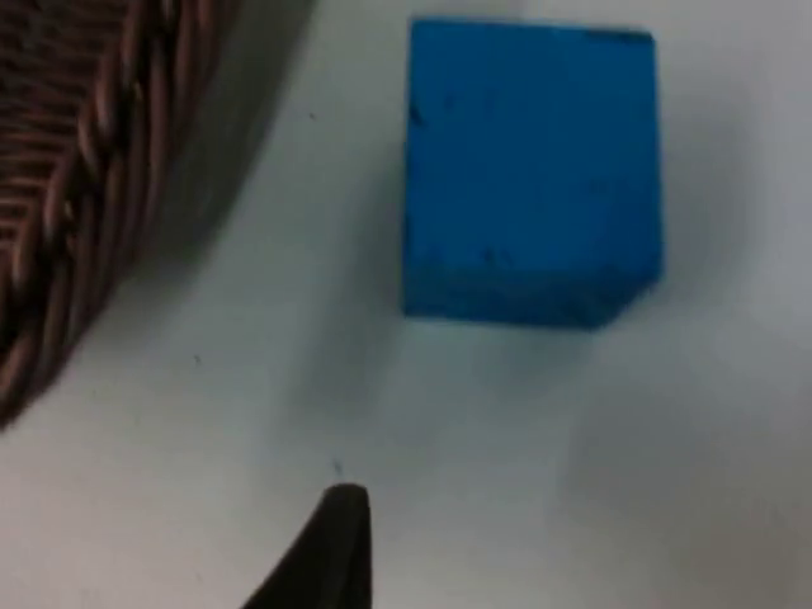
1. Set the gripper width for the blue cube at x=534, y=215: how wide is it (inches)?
1.8
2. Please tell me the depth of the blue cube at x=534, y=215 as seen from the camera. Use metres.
0.142
